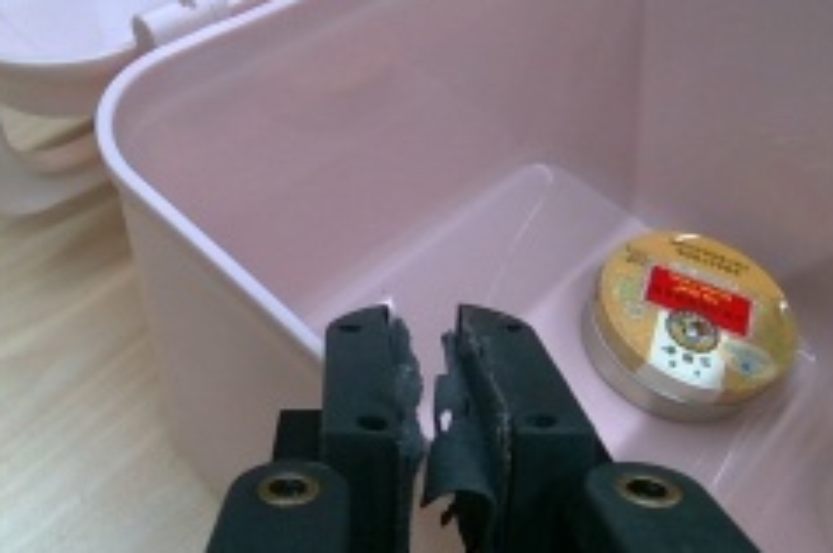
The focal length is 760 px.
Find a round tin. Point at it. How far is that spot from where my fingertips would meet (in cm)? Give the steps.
Where the fingertips would meet: at (425, 386), depth ≈ 11.4 cm
Round tin: at (687, 316), depth ≈ 26.2 cm
Ahead = object depth − fingertip depth = 26.2 − 11.4 = 14.8 cm
Right of the fingertips ≈ 10.3 cm
Down from the fingertips ≈ -1.4 cm
Total distance = √(ahead² + right² + down²) = √(14.8² + 10.3² + (-1.4)²) = 18.1 cm
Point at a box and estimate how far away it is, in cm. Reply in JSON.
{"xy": [558, 82], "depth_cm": 29.1}
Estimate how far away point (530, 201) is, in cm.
31.8
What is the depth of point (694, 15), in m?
0.256
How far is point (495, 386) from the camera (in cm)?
8.7
